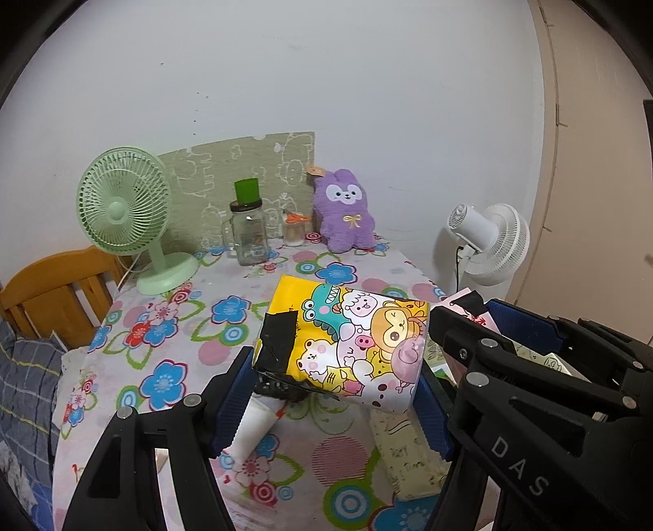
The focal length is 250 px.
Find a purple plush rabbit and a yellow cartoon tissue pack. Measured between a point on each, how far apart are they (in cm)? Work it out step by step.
Purple plush rabbit: pixel (347, 212), depth: about 56.8 cm
Yellow cartoon tissue pack: pixel (347, 343), depth: about 10.1 cm
Difference across the image: about 19.7 cm
Depth difference = 56.8 - 10.1 = 46.7 cm
Distance = sqrt(difference across the image^2 + depth difference^2) = sqrt(19.7^2 + 46.7^2) = 50.7 cm
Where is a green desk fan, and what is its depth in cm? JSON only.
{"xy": [127, 212], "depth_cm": 32.1}
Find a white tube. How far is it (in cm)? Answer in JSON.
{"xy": [253, 429], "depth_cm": 22.2}
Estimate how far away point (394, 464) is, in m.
0.16
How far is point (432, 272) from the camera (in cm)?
92.9
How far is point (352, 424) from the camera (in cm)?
24.8
